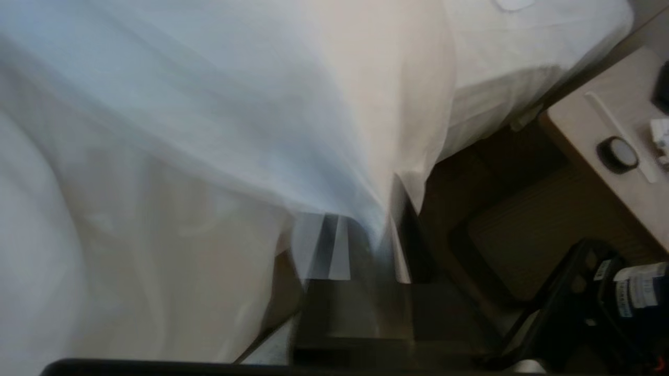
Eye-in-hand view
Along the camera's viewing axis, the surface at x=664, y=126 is 56.3 centimetres out.
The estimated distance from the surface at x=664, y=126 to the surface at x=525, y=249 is 31.9 centimetres.
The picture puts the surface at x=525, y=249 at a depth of 72.7 centimetres.
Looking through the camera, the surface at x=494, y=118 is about 53.3 centimetres away.
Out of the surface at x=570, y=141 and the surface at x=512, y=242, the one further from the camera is the surface at x=512, y=242.
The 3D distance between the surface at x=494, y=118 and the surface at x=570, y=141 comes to 11.1 centimetres.
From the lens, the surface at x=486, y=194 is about 95.2 centimetres away.
